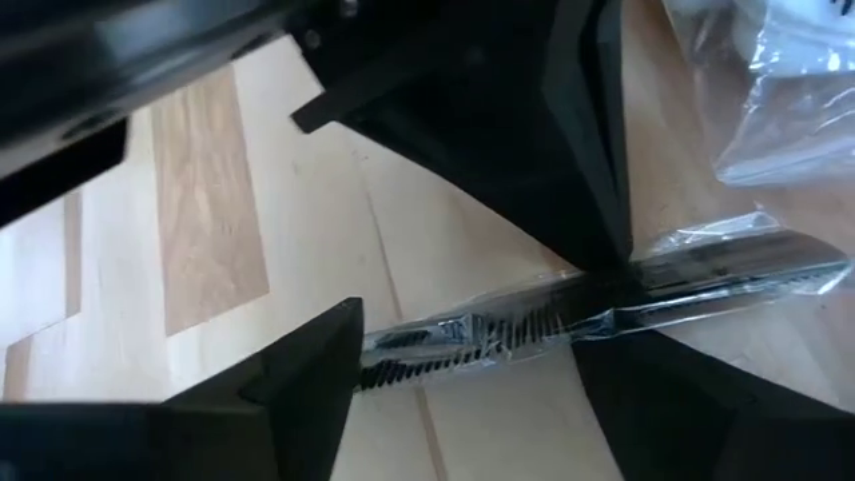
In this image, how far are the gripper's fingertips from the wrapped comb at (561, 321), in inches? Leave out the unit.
1

